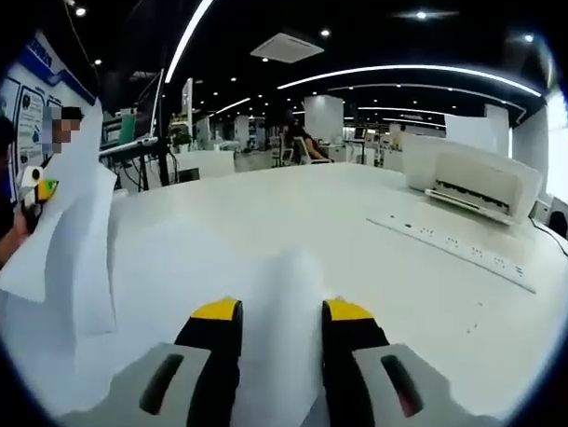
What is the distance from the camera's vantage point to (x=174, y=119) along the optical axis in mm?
2707

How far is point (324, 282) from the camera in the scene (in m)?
0.15

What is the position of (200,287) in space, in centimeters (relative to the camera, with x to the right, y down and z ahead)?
(-6.6, 5.9, 13.8)

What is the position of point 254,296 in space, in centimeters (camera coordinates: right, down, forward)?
(-2.1, 6.1, 13.4)

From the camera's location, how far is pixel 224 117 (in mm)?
4943

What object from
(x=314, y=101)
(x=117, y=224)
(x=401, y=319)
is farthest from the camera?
(x=314, y=101)

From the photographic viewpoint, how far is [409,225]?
247 mm

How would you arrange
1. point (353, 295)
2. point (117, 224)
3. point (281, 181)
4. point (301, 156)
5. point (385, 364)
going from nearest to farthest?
point (385, 364) → point (353, 295) → point (117, 224) → point (281, 181) → point (301, 156)

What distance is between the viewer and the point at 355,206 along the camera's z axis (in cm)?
32.1

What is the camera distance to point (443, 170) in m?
0.37

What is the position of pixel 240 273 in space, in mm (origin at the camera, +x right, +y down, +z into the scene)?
(-37, 51, 159)

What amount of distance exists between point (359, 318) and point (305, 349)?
3.7 centimetres

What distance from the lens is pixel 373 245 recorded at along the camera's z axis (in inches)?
7.85

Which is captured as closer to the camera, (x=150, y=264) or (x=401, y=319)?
(x=401, y=319)

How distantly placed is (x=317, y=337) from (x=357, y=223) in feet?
0.61

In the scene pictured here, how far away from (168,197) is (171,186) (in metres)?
0.11

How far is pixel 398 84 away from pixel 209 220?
5797 millimetres

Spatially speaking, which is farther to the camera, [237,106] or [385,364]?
[237,106]

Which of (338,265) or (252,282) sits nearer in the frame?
(252,282)

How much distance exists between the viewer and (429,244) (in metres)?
0.19

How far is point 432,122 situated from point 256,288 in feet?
22.02

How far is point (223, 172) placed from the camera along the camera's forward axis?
1.98 meters

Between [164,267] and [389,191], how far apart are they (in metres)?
0.47
